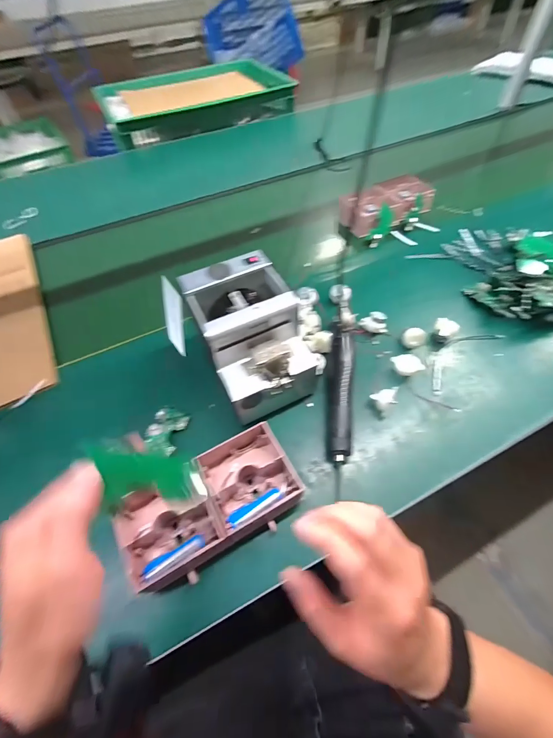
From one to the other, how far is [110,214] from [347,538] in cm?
136.0

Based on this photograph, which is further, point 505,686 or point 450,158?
point 450,158

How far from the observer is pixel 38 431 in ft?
1.75

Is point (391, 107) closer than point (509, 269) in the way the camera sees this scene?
No

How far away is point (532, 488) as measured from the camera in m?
0.99

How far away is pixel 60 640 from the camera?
0.621ft

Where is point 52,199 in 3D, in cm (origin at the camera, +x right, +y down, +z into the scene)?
(-70.3, -53.3, 102.1)

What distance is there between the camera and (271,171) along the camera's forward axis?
4.565 ft

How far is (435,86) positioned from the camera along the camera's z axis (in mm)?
1109

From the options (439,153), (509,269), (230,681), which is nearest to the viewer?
(230,681)

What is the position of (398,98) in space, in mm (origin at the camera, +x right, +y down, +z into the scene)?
(436, -966, 1164)

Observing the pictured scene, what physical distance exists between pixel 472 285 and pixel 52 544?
0.70 meters

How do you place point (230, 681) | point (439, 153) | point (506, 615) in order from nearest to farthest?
point (230, 681), point (506, 615), point (439, 153)

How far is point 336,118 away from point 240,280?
1.17 meters

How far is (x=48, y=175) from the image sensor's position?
994mm

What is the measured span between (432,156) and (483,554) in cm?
137.4

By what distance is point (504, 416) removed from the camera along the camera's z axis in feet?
1.55

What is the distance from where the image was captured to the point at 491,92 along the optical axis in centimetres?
106.8

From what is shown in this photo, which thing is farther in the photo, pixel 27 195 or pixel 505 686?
pixel 27 195

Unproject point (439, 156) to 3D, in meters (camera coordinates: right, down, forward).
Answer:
(0.607, -0.793, 1.215)

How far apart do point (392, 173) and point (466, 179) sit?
268 millimetres

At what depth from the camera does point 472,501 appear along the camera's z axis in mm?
1010

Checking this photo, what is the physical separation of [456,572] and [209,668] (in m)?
0.89
